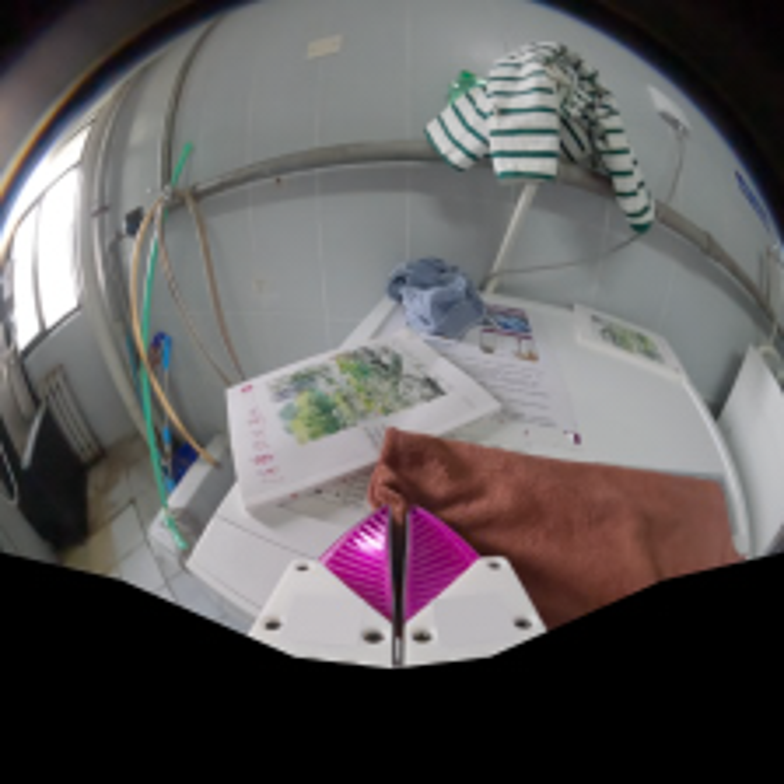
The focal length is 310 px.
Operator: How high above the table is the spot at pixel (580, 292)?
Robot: 39 millimeters
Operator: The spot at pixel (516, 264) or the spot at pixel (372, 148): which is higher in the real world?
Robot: the spot at pixel (372, 148)
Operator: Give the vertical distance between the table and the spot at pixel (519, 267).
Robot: 59 millimeters
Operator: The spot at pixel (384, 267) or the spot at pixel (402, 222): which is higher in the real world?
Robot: the spot at pixel (402, 222)
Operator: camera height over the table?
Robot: 188 millimeters
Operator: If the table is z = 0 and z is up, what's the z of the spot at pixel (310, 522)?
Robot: 0 millimeters
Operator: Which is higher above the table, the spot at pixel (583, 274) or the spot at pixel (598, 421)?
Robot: the spot at pixel (583, 274)
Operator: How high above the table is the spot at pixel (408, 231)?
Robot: 103 millimeters
